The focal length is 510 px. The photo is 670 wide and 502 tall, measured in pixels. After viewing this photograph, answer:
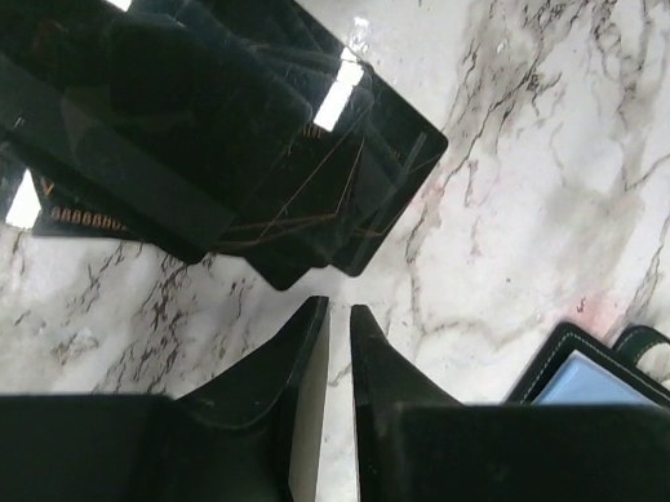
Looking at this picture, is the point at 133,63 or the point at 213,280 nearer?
the point at 133,63

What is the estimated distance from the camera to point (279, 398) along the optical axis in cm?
7.9

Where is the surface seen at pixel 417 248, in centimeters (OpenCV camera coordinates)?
(2.8, -0.1, 16.9)

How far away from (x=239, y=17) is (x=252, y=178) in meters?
0.040

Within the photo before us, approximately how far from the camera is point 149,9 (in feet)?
0.387

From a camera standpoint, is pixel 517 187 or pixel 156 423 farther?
pixel 517 187

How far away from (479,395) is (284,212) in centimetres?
11.6

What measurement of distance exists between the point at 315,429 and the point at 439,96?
0.103 m

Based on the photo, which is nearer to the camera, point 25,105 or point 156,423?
point 156,423

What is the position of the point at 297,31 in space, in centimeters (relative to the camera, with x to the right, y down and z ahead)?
(-1.0, -5.7, 13.3)

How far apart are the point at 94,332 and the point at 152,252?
2.7cm

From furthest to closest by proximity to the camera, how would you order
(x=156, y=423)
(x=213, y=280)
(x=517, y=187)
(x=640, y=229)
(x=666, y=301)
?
(x=666, y=301) → (x=640, y=229) → (x=517, y=187) → (x=213, y=280) → (x=156, y=423)

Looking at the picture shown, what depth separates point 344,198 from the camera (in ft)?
0.492

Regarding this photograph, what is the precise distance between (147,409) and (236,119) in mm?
107

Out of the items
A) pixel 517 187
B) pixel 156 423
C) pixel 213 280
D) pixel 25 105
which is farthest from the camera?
pixel 517 187

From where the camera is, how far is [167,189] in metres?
0.131

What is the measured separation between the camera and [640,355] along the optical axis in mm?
230

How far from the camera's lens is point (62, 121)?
0.119 meters

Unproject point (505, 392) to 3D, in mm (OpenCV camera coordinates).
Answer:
(71, 59, 207)

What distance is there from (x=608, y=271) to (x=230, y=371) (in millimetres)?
177

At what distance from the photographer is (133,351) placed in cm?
14.5

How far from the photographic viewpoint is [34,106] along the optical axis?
4.58 inches

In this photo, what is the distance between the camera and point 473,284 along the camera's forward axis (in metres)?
0.182
